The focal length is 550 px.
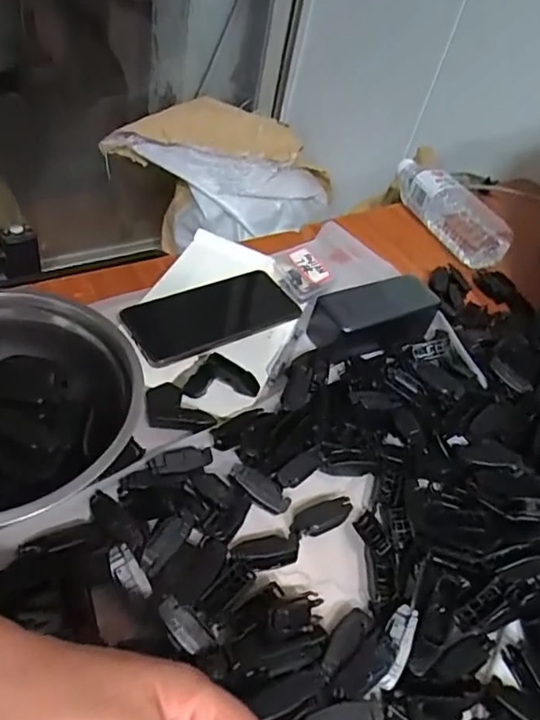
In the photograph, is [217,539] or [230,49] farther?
[230,49]

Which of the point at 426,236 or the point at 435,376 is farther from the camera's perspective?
the point at 426,236

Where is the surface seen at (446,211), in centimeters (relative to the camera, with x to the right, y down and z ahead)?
(22.7, -19.1, 70.5)

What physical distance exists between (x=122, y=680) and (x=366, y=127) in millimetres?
1451

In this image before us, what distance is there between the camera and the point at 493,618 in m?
0.375

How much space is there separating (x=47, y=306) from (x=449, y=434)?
13.48 inches

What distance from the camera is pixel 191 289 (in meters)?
0.549

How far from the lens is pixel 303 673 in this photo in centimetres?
31.9

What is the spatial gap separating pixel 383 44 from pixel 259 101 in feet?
1.197

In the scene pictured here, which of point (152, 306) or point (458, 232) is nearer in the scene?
point (152, 306)

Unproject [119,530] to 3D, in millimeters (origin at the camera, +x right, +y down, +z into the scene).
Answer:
(-98, 111, 362)

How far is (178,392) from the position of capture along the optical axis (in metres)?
0.470

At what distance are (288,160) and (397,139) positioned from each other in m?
0.531

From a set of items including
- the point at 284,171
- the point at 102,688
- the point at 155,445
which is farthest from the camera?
the point at 284,171

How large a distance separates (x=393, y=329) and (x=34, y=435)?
13.08 inches

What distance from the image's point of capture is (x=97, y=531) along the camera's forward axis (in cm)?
36.6

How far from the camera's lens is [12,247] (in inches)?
45.61

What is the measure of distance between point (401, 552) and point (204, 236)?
37.3cm

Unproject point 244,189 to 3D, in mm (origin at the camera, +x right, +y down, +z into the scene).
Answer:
(-51, -349, 1114)

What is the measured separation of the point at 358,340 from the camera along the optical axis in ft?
1.717

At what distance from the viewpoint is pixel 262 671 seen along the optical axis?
1.040 feet

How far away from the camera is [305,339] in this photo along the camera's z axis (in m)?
0.550

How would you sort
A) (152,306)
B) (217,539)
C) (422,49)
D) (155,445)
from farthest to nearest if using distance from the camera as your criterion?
(422,49)
(152,306)
(155,445)
(217,539)
